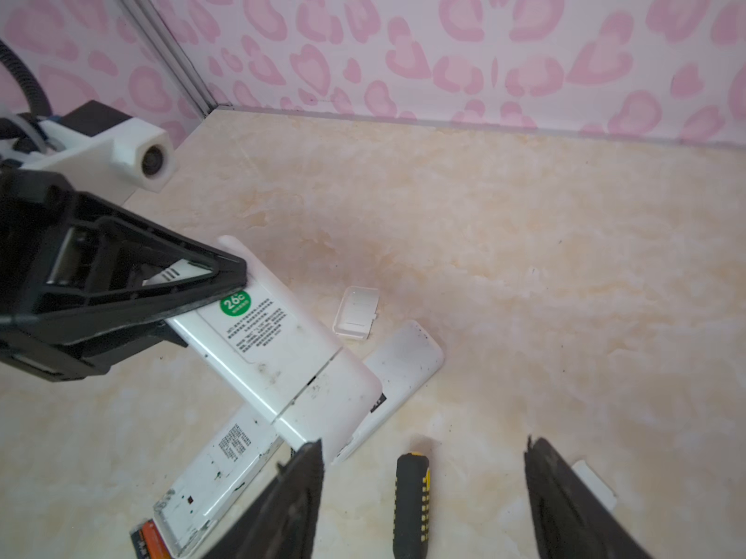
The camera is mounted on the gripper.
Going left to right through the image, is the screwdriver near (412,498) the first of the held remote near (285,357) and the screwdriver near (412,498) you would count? No.
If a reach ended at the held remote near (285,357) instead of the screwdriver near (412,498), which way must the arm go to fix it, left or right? Right.
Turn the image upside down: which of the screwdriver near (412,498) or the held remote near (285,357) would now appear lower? The held remote.
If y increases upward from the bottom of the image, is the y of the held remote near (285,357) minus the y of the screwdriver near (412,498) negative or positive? Positive.
